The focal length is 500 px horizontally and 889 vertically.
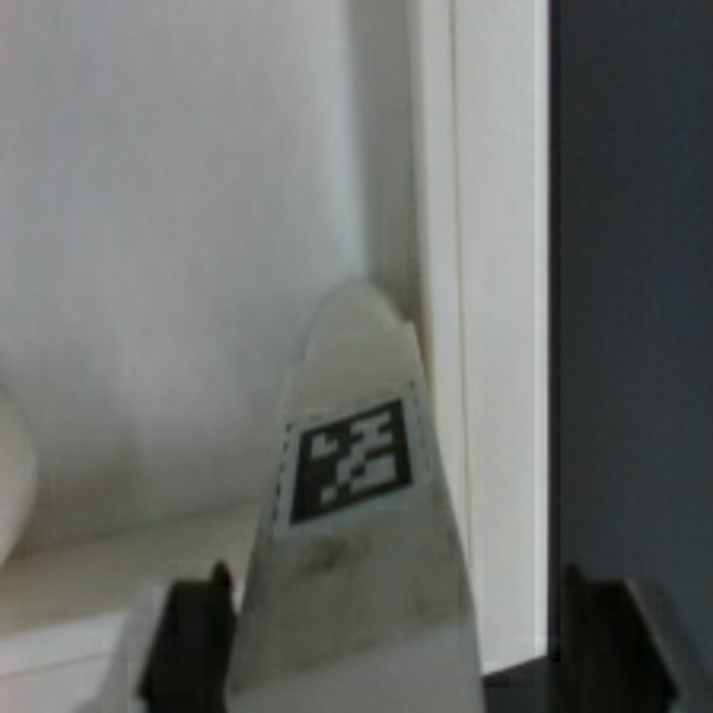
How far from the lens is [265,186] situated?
0.140 meters

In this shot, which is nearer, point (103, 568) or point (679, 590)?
point (103, 568)

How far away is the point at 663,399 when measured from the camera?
161 mm

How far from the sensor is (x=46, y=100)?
13.4 cm

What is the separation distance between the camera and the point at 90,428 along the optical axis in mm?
151

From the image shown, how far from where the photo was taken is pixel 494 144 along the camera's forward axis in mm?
115

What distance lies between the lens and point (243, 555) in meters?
0.142

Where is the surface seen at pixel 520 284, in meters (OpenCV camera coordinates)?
(0.038, -0.009, 0.121)

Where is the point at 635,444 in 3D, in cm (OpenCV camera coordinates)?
(8.8, 1.7, 16.3)

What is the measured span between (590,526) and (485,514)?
56mm

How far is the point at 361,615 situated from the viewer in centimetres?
6.5

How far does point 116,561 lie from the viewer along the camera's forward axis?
0.148 meters

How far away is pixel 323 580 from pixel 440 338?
6.1 centimetres

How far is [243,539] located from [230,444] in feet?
0.057

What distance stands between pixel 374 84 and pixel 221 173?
0.044 meters

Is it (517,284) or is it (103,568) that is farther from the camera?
(103,568)

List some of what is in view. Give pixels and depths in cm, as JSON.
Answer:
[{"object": "leg", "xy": [358, 479], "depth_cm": 8.5}, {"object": "panel", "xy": [192, 256], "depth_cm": 14.3}]

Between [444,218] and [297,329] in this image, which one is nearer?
[444,218]
